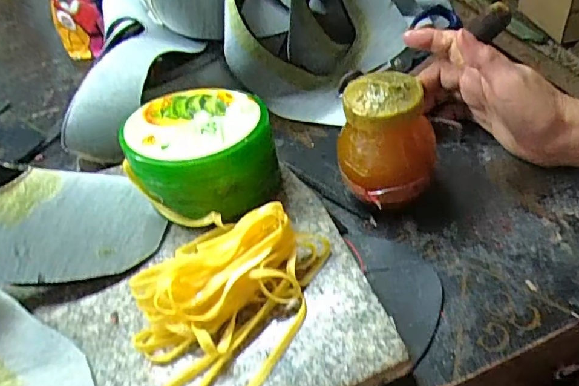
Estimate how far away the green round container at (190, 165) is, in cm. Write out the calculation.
Opposite edges: (123, 162), (279, 162)
Actual size: about 11.7 cm
Size in the image = 279 - 123 = 156 px
Focal length: about 460 px
Distance from the camera = focal length * actual size / size in the image = 460 * 11.7 / 156 = 34.5 cm
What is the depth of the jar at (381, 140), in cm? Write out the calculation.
Opposite edges: (386, 71), (386, 208)
Actual size: about 9.8 cm
Size in the image = 208 - 71 = 137 px
Distance from the camera = focal length * actual size / size in the image = 460 * 9.8 / 137 = 32.9 cm
